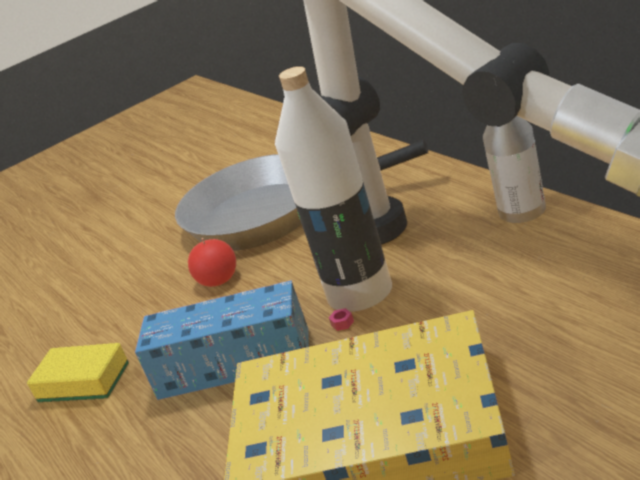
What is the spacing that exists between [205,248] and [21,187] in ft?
2.346

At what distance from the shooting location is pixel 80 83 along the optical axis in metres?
4.687

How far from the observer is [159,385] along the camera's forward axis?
1.126m

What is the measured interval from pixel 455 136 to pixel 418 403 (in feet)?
7.242

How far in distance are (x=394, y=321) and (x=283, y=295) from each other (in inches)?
5.56

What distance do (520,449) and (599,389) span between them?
11.0 centimetres

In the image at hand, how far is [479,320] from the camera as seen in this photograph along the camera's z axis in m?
1.098

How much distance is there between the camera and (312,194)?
1099 millimetres

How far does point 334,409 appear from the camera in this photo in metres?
0.948

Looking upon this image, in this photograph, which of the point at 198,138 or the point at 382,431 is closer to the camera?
the point at 382,431

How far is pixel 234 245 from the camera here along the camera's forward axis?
4.547ft

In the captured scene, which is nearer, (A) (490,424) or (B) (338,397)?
(A) (490,424)

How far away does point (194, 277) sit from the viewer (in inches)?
51.45

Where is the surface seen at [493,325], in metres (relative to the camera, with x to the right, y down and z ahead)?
(0.201, 0.099, 1.083)

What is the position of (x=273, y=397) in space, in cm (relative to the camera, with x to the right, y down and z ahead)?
(-4.9, 16.7, 99.1)

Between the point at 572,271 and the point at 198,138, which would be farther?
the point at 198,138

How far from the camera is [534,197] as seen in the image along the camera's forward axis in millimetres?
1236

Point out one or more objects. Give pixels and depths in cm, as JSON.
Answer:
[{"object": "nut", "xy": [341, 319], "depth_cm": 115.2}, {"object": "box", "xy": [372, 409], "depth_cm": 93.2}]
